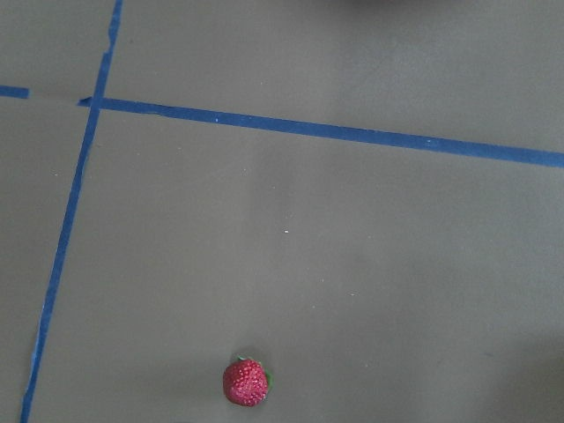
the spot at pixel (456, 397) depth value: 274 mm
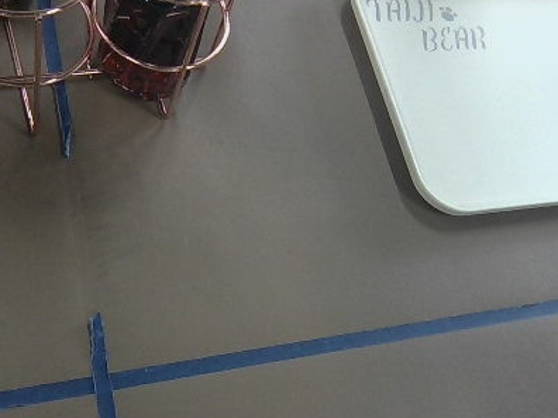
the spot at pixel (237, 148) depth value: 456 mm
